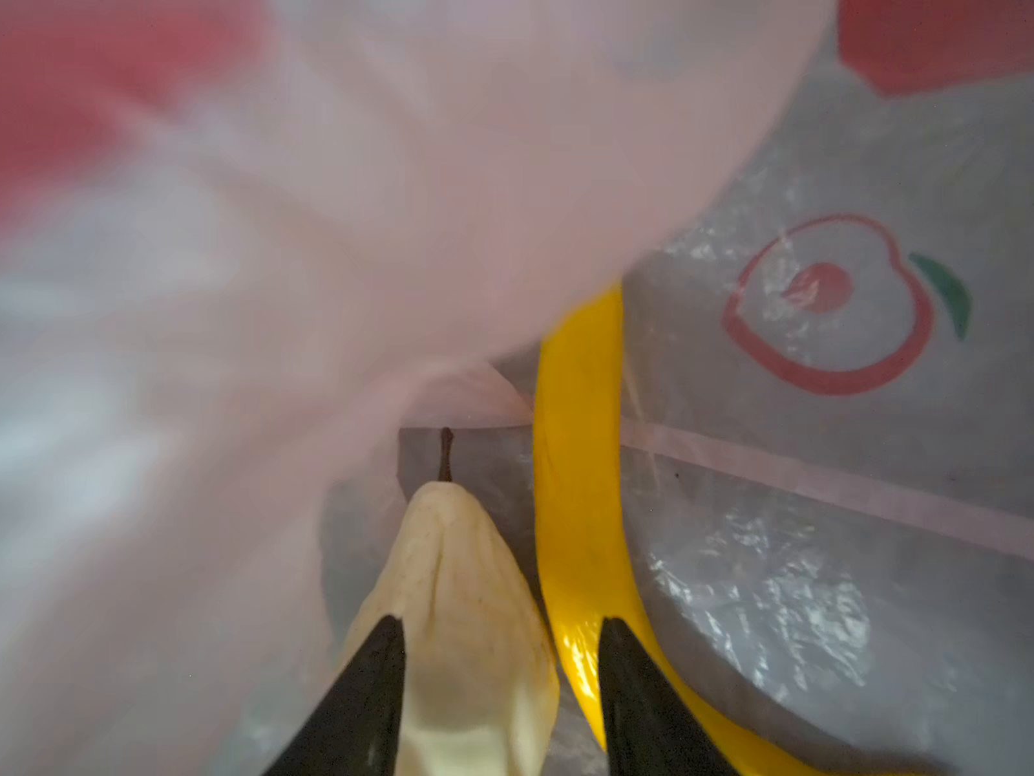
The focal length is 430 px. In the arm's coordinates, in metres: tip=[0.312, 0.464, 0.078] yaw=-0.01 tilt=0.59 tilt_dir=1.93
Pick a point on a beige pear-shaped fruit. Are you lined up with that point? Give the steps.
Beige pear-shaped fruit: pixel (479, 669)
Where the gripper would land: (538, 582)
Offset right in the image ≈ -0.010 m
Offset up in the image ≈ -0.012 m
Image right, in the arm's axes = (cos(yaw), sin(yaw)) = (cos(-0.01), sin(-0.01)) = (1.000, -0.010)
Image up, in the arm's axes = (-sin(yaw), cos(yaw)) = (0.010, 1.000)
Move = offset right × image right + offset up × image up = -0.010 × (1.000, -0.010) + (-0.012) × (0.010, 1.000) = (-0.010, -0.012) m
Target = tip + move = (0.312, 0.464) + (-0.010, -0.012) = (0.302, 0.452) m
Distance to move = √((-0.010)² + (-0.012)²) = 0.016 m
Lined up (within 0.02 m)? 0.016 < 0.02, so yes
